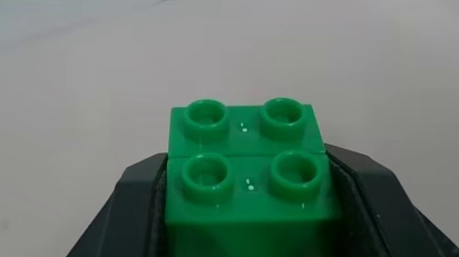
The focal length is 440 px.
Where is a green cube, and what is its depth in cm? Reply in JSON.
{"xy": [248, 197], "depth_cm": 7.9}
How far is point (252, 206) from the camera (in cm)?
7.8
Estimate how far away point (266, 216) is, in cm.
7.6
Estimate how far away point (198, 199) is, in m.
0.078
